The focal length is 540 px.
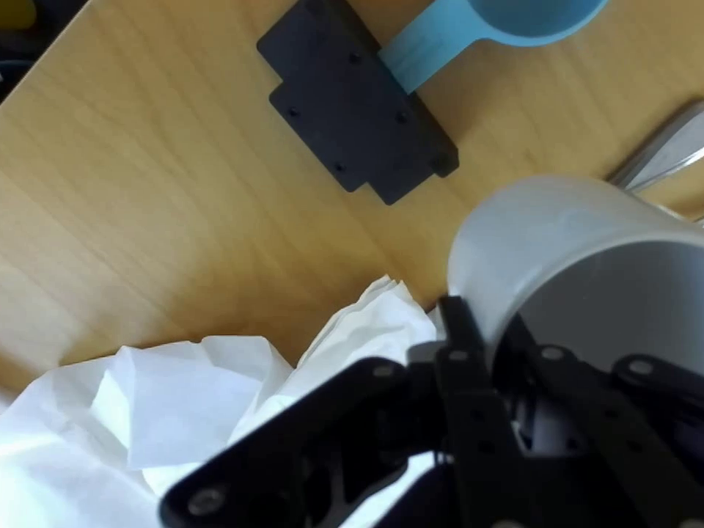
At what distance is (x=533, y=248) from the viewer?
0.478ft

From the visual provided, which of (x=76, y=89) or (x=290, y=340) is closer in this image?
(x=76, y=89)

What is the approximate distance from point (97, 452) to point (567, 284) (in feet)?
0.982

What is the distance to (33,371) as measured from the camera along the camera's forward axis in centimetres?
33.9

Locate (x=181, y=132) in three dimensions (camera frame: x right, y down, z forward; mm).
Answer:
(-87, -68, 282)

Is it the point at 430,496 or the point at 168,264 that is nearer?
the point at 430,496

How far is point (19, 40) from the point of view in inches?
37.19

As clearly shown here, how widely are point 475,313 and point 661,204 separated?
183 mm

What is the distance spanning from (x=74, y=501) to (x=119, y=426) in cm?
6.2

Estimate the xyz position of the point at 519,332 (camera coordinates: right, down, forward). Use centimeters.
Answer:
(4.4, 1.8, 13.9)

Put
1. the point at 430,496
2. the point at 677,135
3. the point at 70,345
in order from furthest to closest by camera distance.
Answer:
the point at 70,345
the point at 677,135
the point at 430,496

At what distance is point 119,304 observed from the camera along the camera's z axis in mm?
319

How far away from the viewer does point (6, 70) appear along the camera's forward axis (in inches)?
37.79

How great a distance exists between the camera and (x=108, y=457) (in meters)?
0.350

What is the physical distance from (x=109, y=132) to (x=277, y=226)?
9.7 cm

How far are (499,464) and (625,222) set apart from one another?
0.085m

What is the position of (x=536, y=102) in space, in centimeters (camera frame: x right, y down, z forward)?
(9.2, -8.1, 26.4)

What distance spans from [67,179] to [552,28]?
250 millimetres

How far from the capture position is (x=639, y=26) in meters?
0.249

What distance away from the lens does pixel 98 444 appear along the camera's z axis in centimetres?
34.3

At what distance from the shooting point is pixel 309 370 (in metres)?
0.281

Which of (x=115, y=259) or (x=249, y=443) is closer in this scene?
(x=249, y=443)

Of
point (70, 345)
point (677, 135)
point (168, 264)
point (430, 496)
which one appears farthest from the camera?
point (70, 345)
